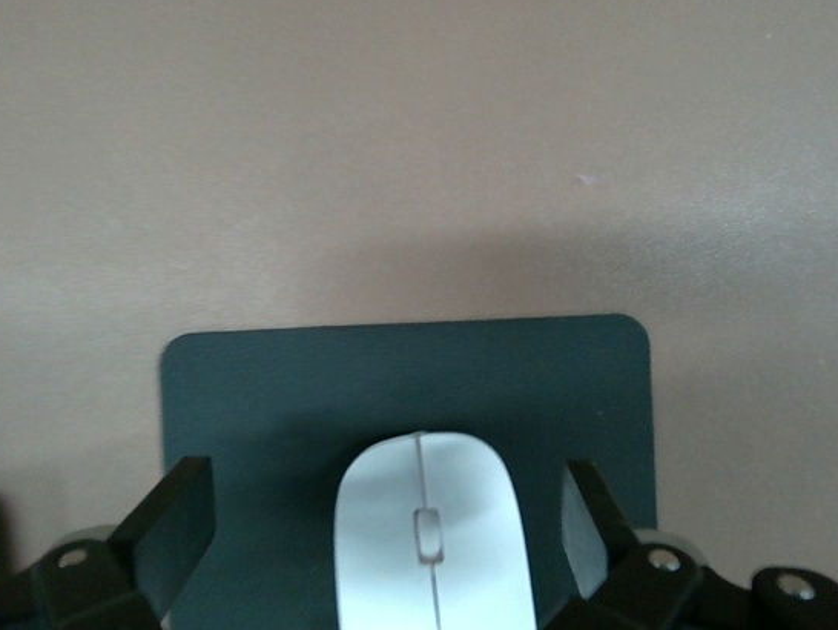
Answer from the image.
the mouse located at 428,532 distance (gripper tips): 2.3 centimeters
